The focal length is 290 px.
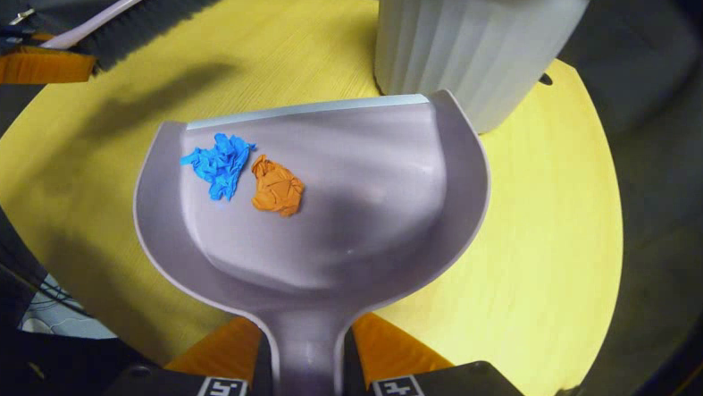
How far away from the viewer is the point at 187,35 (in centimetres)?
38.8

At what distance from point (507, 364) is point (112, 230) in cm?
43.5

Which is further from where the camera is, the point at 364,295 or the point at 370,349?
the point at 364,295

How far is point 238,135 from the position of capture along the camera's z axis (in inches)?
7.07

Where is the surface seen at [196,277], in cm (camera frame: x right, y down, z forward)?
(-8.0, 5.0, 13.1)

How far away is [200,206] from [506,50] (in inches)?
10.62

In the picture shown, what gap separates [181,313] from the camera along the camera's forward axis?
0.669 feet

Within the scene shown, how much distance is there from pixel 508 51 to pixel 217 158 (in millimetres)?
246

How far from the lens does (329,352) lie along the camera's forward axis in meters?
0.10

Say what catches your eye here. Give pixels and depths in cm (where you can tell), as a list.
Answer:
- blue paper scrap (218, 162): 17.4 cm
- white ribbed garbage bin (465, 15): 16.4 cm
- lilac dustpan (355, 213): 17.2 cm
- broom (141, 15)
- yellow round table (534, 256): 24.7 cm

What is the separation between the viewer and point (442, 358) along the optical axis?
0.09 meters

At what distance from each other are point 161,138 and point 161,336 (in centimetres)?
20.2

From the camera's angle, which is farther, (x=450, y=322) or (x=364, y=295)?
(x=450, y=322)

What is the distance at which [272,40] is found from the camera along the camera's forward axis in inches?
14.74

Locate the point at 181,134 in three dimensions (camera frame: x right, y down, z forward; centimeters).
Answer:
(-12.2, -5.2, 17.7)

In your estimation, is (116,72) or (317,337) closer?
(317,337)

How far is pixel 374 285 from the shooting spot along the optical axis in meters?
0.15

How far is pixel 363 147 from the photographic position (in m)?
0.18
